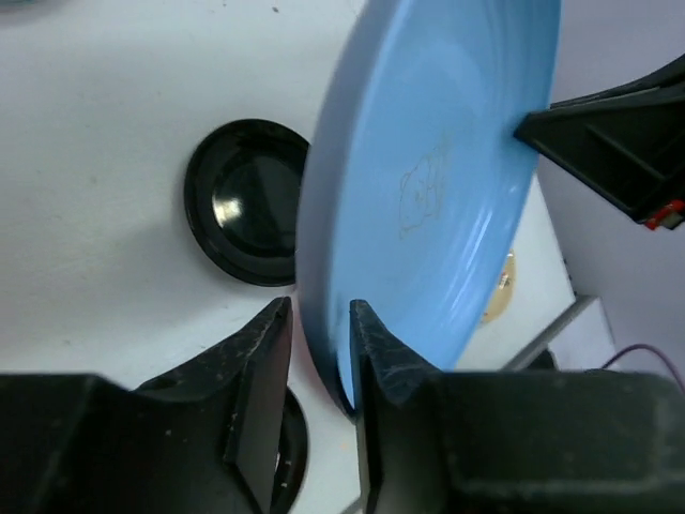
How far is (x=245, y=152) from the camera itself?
0.372 metres

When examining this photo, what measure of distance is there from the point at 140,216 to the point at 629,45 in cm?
66.2

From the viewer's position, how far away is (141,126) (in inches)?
13.08

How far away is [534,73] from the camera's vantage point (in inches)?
8.69

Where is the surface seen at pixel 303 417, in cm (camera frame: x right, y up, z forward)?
(-2.7, -13.4, 36.1)

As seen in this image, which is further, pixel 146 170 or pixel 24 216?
pixel 146 170

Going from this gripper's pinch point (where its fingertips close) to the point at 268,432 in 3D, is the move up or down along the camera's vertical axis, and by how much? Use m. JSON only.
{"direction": "down", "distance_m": 0.025}

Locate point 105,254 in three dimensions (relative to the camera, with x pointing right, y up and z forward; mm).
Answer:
(-168, 5, 307)

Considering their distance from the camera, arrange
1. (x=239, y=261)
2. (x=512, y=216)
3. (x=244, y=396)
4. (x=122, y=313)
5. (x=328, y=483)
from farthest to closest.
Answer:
(x=328, y=483), (x=239, y=261), (x=122, y=313), (x=512, y=216), (x=244, y=396)

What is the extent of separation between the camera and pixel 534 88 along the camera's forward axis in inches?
8.85

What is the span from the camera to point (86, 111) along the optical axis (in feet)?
1.019

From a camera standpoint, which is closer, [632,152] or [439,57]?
[439,57]

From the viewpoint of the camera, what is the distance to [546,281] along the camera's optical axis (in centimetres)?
64.9

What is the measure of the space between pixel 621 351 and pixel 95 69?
0.857m

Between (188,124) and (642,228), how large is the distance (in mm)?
661

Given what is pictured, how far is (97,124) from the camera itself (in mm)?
314

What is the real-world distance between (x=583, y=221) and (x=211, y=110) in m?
0.619

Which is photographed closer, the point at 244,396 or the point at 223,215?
the point at 244,396

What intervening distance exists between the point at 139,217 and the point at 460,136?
0.243m

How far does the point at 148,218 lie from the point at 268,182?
0.355 ft

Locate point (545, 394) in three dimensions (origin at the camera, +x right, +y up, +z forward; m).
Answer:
(0.017, -0.011, 0.033)

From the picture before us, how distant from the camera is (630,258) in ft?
2.175

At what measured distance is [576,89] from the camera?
0.635 meters

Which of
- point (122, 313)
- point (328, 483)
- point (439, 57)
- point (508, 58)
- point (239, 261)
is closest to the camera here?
point (439, 57)

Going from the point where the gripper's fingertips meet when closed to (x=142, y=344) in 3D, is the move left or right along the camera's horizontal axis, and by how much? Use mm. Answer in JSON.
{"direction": "left", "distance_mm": 139}

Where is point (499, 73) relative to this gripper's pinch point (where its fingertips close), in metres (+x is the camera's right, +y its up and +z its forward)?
(0.090, 0.114, 0.066)

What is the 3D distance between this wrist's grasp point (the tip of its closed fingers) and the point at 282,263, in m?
0.232
